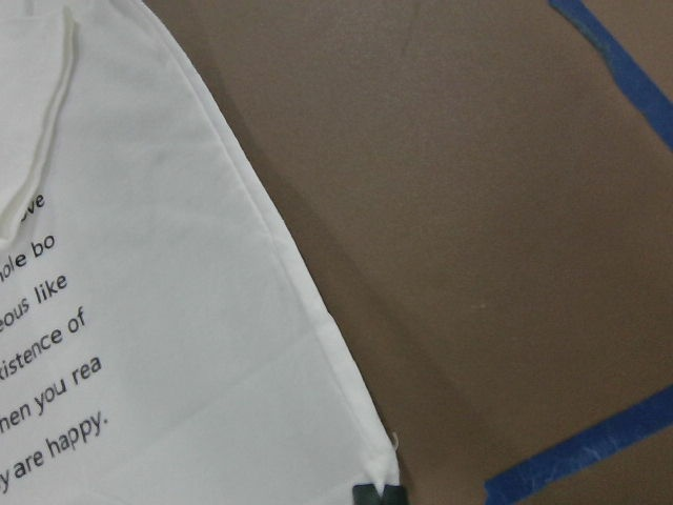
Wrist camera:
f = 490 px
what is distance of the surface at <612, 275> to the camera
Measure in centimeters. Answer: 16.1
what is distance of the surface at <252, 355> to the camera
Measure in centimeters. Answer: 19.3
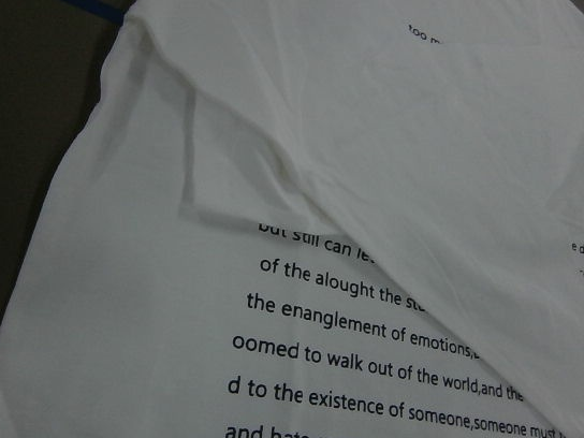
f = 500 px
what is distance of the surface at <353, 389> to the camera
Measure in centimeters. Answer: 29.1
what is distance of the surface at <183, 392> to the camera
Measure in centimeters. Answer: 24.2
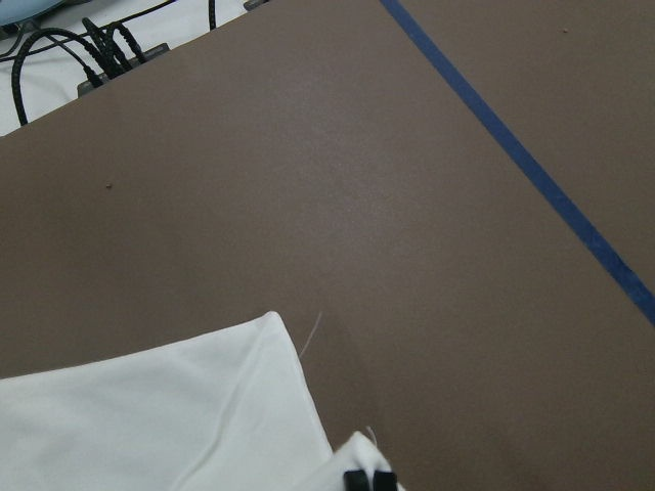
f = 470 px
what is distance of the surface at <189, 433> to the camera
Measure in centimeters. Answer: 22.4
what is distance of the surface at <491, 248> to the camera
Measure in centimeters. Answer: 24.5
